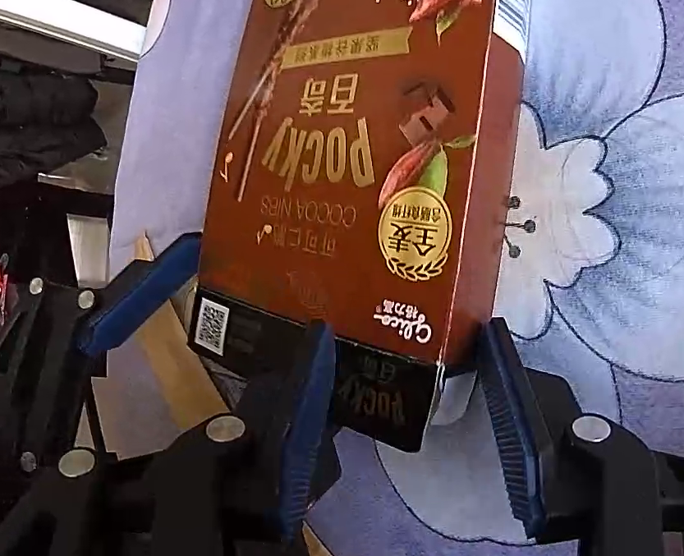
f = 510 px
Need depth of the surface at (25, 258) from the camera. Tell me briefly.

79.7 cm or so.

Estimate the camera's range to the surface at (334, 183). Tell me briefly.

13.4 cm or so.

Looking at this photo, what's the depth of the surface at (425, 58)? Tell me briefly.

Roughly 11.6 cm.

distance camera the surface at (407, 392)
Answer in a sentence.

I'd estimate 11.8 cm.

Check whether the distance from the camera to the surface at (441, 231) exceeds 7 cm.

yes

